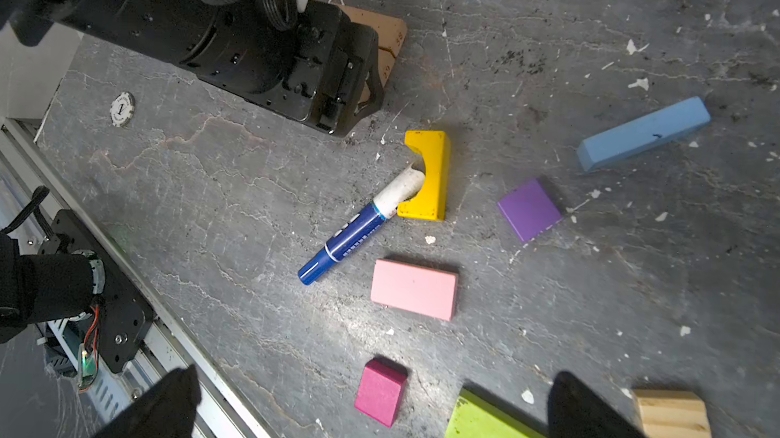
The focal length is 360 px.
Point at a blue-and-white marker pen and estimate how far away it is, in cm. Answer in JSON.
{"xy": [406, 186], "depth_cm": 26.2}
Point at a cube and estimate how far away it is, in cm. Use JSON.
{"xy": [531, 212], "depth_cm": 23.2}
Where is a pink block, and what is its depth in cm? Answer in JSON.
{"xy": [413, 288], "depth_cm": 25.4}
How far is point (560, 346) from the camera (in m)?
0.229
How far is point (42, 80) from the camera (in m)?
0.550
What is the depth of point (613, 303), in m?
0.221
